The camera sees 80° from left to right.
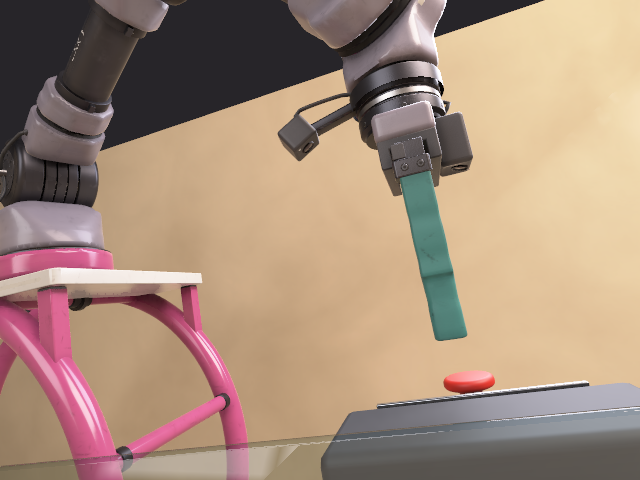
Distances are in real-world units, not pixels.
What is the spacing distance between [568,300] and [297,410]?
3.039 feet

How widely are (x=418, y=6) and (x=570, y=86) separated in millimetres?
1200

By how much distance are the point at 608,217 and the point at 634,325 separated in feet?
1.03

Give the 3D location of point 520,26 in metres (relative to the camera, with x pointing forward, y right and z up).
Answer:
(1.247, 0.655, 0.697)

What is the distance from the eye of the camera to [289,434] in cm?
131.2

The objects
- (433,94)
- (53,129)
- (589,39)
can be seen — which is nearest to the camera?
(433,94)

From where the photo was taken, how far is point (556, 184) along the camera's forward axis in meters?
1.17

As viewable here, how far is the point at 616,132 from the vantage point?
3.737ft

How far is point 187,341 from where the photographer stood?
0.86 metres

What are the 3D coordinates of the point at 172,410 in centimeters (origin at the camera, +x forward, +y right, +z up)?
(144.4, -55.8, -64.5)

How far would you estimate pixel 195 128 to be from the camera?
1.55 metres

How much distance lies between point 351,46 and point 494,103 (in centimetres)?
113.5

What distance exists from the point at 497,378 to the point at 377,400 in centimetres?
37.6

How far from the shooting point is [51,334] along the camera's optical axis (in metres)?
0.55

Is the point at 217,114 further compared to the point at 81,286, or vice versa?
the point at 217,114

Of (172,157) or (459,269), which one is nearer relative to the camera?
(459,269)

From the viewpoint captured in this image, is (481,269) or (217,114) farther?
(217,114)

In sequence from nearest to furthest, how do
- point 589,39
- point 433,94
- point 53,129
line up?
1. point 433,94
2. point 53,129
3. point 589,39

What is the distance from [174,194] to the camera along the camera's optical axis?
1.55 metres

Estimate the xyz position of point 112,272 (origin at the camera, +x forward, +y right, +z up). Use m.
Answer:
(0.651, -0.354, -0.055)

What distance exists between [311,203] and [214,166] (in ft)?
1.43

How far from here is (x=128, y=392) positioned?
1.51 m

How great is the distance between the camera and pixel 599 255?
111.7 centimetres
